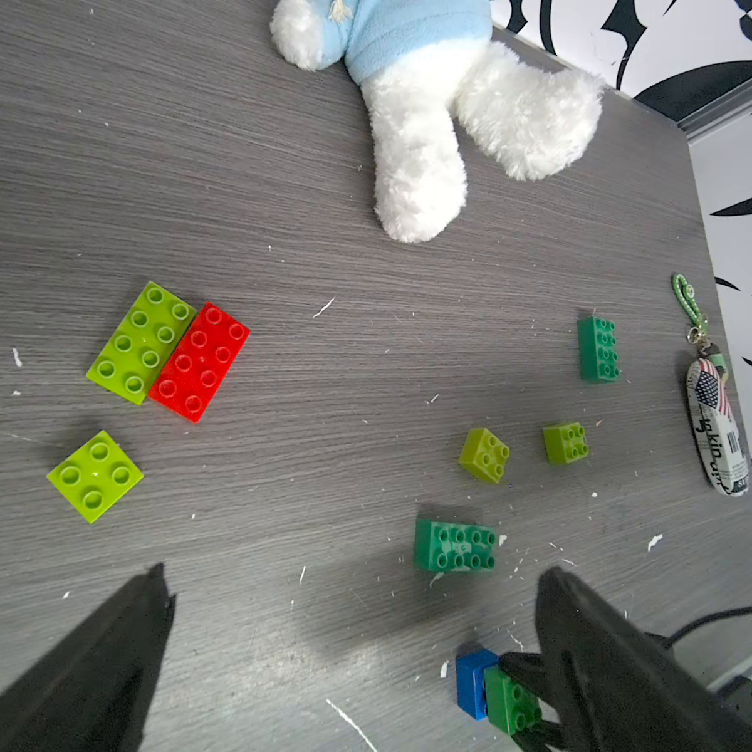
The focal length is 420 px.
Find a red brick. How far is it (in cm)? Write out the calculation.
Pixel: (198, 361)
Edge pixels: (172, 410), (228, 315)
Size in pixels = √((228 - 172)² + (410 - 315)²) = 110 px
True size ≈ 6.3 cm
Distance = focal length × true size / size in pixels = 420 × 6.3 / 110 = 24.1 cm
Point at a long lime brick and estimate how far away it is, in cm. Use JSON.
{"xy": [141, 343], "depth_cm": 24.3}
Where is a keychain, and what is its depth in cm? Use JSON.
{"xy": [713, 417], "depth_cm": 52.3}
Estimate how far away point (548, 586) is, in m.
0.09
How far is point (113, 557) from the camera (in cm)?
22.9
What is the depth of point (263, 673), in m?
0.26
